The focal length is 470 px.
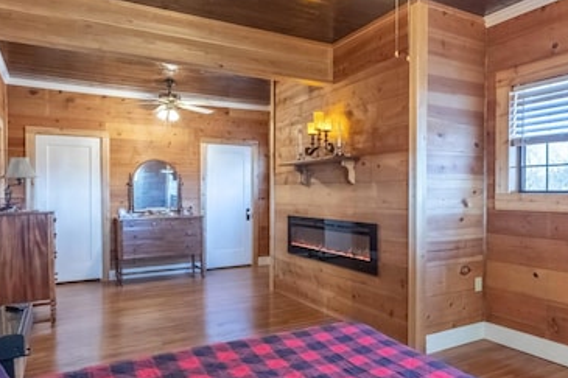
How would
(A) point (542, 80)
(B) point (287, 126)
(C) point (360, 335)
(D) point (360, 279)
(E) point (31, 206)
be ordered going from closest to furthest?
(C) point (360, 335) < (A) point (542, 80) < (D) point (360, 279) < (B) point (287, 126) < (E) point (31, 206)

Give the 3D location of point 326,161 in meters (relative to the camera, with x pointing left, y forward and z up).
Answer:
(-0.40, 4.27, 0.26)

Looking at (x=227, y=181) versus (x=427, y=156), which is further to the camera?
(x=227, y=181)

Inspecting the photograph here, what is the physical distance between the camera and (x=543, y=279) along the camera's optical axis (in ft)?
10.4

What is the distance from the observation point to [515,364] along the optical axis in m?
3.10

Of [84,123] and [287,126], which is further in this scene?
[84,123]

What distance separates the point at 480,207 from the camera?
11.9ft

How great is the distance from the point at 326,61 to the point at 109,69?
2.70 meters

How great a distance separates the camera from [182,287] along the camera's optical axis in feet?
20.1

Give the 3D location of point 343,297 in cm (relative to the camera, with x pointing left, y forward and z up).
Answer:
(-56, 427, -101)

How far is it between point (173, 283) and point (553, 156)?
4.84m

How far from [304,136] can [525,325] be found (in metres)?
2.81

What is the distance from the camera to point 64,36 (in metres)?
3.59

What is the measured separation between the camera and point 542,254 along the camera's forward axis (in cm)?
319

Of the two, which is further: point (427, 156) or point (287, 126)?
point (287, 126)

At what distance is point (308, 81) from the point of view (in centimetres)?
449

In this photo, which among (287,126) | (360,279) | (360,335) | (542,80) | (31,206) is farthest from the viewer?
(31,206)

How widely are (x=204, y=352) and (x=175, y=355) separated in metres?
0.12

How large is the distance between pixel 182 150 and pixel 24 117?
194cm

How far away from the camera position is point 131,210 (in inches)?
276

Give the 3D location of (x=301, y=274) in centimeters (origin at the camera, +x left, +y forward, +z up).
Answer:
(-21, 504, -92)

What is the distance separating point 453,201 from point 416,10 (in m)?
1.48

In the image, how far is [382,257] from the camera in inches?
147
